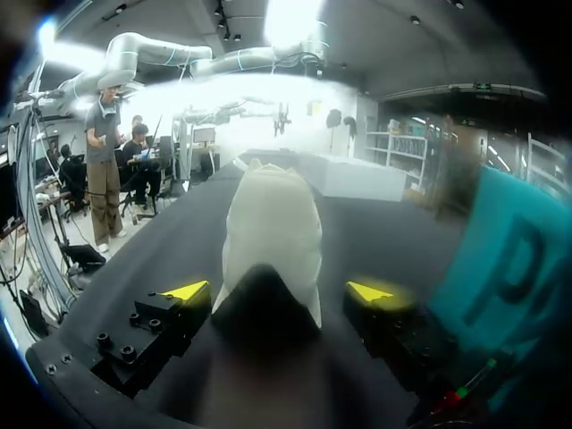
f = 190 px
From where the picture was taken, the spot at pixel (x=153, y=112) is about eleven feet away.
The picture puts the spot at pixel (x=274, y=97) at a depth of five feet.
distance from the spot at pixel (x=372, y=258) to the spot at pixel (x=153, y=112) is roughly seventeen feet
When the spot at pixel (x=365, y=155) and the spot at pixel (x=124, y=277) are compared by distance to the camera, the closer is the spot at pixel (x=124, y=277).
